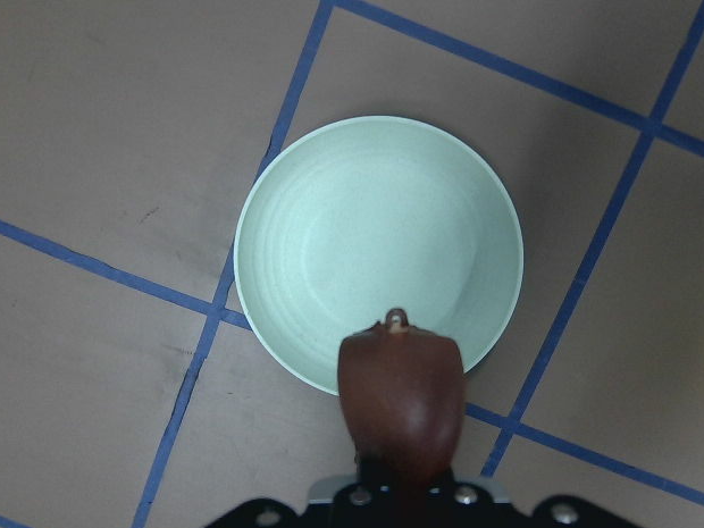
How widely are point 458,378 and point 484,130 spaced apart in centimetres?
26.4

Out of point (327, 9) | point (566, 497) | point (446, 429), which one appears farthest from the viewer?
point (327, 9)

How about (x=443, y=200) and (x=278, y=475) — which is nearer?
(x=443, y=200)

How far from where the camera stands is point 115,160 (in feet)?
1.266

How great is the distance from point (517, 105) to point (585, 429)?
250 millimetres

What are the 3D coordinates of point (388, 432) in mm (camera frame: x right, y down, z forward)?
(10, 44, 137)

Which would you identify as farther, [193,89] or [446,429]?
[193,89]

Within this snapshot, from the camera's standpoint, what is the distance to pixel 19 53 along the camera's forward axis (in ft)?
1.238

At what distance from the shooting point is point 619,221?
37.6cm

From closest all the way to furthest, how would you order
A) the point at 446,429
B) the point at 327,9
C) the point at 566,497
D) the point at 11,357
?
the point at 566,497 < the point at 446,429 < the point at 327,9 < the point at 11,357

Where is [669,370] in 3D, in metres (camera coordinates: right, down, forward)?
(0.238, 0.080, 0.391)

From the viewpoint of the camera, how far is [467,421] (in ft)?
1.328

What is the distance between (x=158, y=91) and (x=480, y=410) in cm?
33.6

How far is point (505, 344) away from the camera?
0.394 metres

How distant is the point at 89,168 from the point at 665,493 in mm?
505

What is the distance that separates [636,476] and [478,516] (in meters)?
0.373

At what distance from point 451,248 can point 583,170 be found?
10.8 centimetres

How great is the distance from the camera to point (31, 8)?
0.372 metres

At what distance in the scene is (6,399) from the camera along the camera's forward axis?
1.377 feet

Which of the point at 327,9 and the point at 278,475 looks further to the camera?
the point at 278,475

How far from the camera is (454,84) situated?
36.6cm

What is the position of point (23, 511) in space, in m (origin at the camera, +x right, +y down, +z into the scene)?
(-0.272, 0.205, 0.435)

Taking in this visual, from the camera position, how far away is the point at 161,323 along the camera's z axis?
15.89 inches
